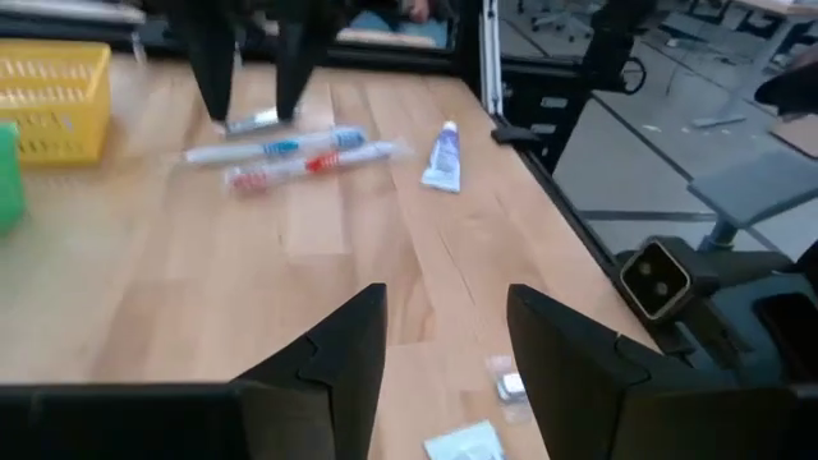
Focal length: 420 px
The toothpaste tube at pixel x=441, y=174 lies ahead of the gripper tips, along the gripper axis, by 29 centimeters.
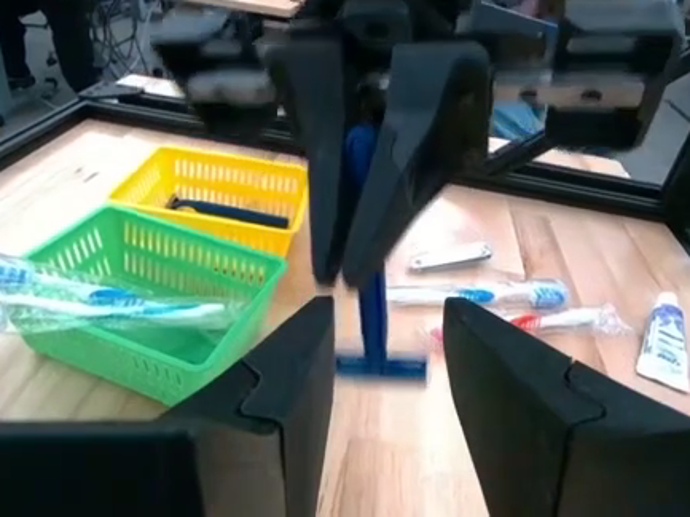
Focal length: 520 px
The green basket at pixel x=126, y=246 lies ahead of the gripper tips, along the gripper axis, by 27 centimeters.
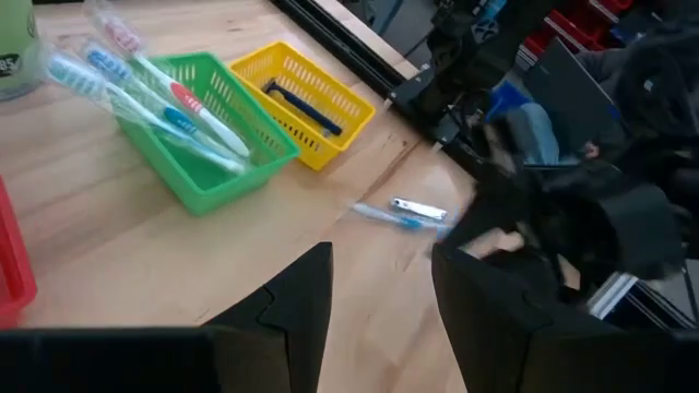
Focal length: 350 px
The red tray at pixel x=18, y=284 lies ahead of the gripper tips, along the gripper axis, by 8 centimeters.
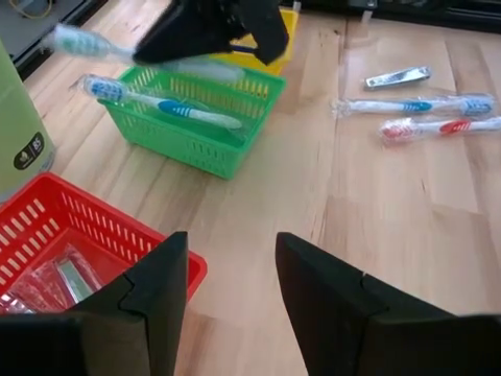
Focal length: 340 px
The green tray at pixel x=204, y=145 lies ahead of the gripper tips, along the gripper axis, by 19 centimeters.
